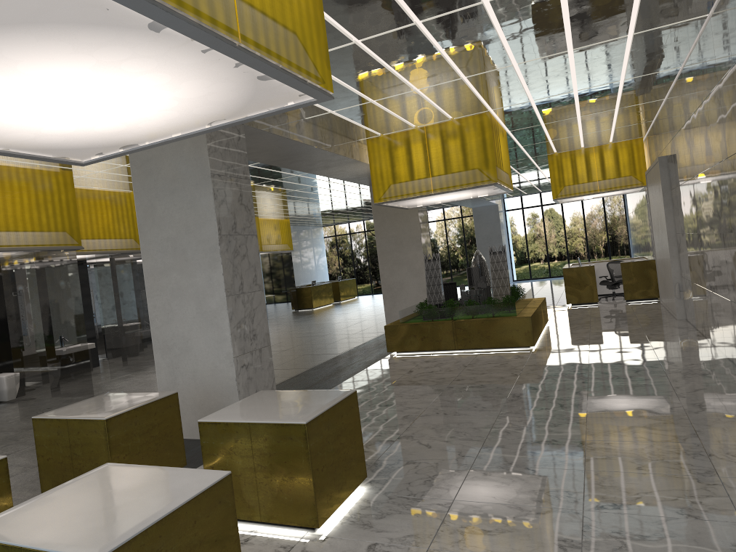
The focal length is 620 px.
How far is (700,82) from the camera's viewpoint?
13.1 metres

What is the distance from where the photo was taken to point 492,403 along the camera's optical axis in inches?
445

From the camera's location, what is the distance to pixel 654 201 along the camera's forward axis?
881 inches

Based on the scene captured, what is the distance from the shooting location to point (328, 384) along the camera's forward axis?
14143mm

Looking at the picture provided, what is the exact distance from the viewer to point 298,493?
6.17 m

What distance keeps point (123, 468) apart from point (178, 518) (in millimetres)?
1185

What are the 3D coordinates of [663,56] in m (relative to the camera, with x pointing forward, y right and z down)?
(13.74, 5.52, -4.23)

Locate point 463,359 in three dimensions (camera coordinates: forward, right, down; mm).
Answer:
(16002, 2201, 2042)

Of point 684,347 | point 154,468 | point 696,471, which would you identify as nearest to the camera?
point 154,468

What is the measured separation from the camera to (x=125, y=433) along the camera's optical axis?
284 inches

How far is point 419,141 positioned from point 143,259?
28.9ft

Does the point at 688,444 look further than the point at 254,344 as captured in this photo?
No

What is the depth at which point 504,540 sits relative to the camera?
6.01 metres

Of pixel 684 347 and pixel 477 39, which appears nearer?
pixel 477 39

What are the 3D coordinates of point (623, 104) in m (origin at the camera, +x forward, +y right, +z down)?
(18.25, 6.44, -4.44)

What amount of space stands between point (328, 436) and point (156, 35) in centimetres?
445

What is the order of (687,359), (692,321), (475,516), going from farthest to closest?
1. (692,321)
2. (687,359)
3. (475,516)

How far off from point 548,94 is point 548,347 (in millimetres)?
6048

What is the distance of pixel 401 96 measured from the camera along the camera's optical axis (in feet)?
43.4

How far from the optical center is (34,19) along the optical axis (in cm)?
301

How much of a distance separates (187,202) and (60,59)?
6381 millimetres

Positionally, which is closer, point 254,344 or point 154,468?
point 154,468

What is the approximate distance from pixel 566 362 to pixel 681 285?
6.88 meters
